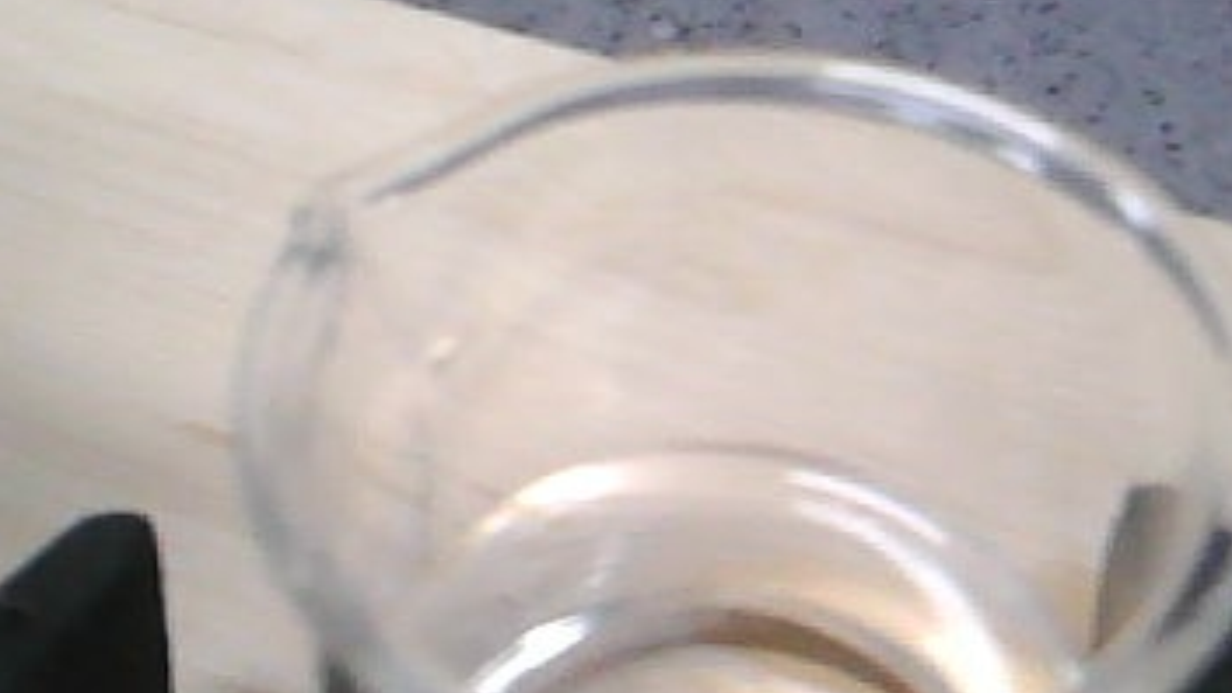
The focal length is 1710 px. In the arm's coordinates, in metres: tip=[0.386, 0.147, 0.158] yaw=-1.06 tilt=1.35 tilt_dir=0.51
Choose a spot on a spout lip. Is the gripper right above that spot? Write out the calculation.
Spout lip: at (1125, 687)
Going straight down, the gripper lands at: (684, 624)
Offset right in the picture ~ 0.028 m
Offset up in the picture ~ -0.008 m
Picture right, in the arm's axes = (cos(yaw), sin(yaw)) = (cos(-1.06), sin(-1.06)) = (0.489, -0.872)
Picture up, in the arm's axes = (-sin(yaw), cos(yaw)) = (0.872, 0.489)
Move = offset right * picture right + offset up * picture up = 0.028 * (0.489, -0.872) + (-0.008) * (0.872, 0.489) = (0.007, -0.028) m
Goal = tip + move = (0.386, 0.147) + (0.007, -0.028) = (0.393, 0.119) m
Distance to move = sqrt(0.007**2 + (-0.028)**2) = 0.029 m
Lined up (within 0.02 m)? 0.029 >= 0.02, so no
